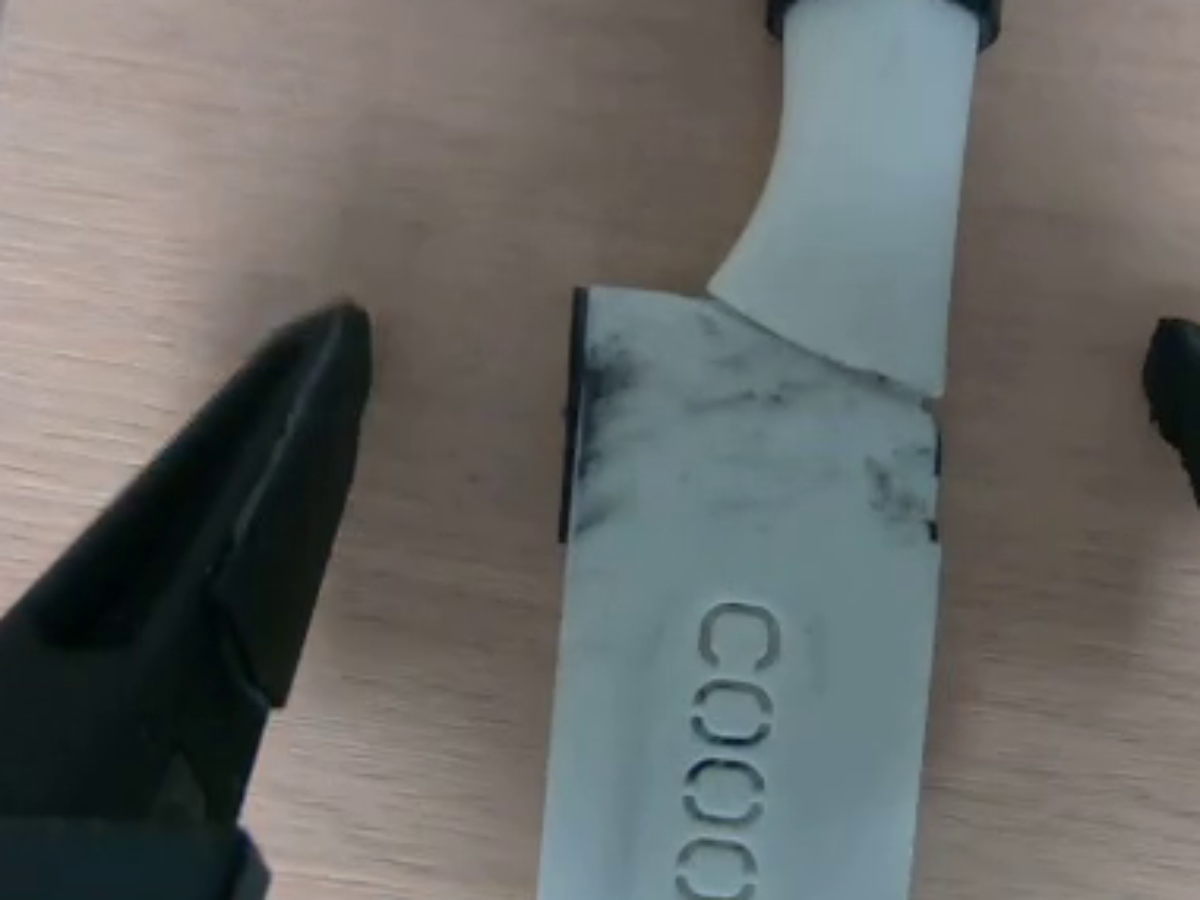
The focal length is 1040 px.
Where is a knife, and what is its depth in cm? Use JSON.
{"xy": [753, 390], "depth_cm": 12.2}
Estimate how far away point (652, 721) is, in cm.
11.9
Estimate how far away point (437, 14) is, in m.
0.144
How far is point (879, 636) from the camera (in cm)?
12.1
